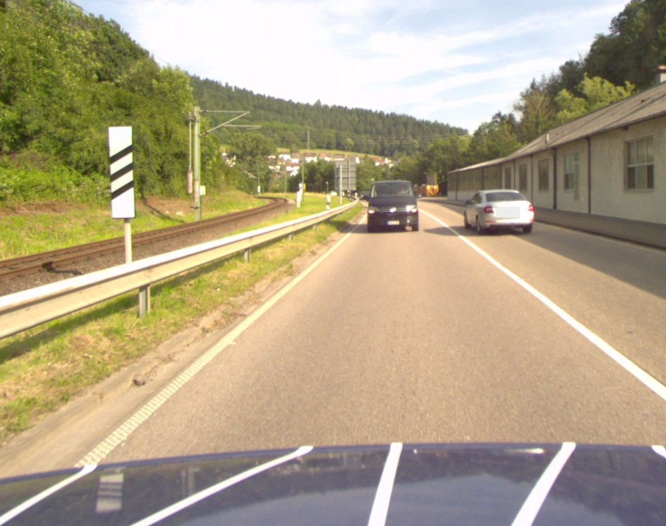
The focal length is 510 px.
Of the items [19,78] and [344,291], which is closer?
[344,291]

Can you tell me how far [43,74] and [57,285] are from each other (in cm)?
3771

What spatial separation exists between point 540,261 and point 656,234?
5.65 m

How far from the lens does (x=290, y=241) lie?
559 inches

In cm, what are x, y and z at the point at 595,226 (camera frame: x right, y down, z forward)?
(919, -128, 1661)

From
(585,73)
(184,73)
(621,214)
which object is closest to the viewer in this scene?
(621,214)

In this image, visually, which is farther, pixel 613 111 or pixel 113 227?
pixel 113 227

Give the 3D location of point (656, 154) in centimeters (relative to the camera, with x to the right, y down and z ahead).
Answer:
(1151, -376, 1634)

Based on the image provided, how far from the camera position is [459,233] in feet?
57.1

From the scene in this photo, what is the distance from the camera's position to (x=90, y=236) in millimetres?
26013

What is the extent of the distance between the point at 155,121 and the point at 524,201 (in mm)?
41232

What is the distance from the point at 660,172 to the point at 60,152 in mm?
40818

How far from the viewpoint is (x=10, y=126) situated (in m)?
36.9

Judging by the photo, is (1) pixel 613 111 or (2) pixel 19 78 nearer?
(1) pixel 613 111

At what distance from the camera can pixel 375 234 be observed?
61.0 ft

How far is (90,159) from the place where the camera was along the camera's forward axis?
39392mm

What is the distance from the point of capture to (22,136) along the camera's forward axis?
131ft

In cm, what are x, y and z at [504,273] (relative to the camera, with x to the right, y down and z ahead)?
(331, 17, 941)

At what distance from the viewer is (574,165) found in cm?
2486

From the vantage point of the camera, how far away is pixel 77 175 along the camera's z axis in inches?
1455

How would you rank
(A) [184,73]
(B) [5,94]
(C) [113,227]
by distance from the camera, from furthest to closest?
1. (A) [184,73]
2. (B) [5,94]
3. (C) [113,227]

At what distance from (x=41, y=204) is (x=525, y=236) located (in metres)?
24.2

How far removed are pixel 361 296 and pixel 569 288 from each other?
3289 millimetres
